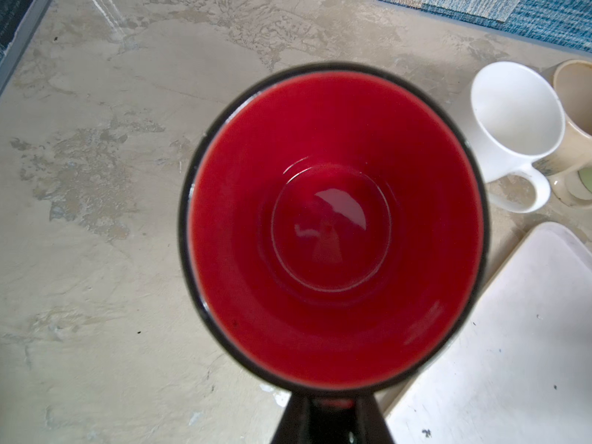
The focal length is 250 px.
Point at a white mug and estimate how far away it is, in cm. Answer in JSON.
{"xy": [508, 114], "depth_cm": 23.4}
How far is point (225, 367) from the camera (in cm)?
21.7
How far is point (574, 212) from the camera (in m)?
0.303
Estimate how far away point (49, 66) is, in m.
0.264
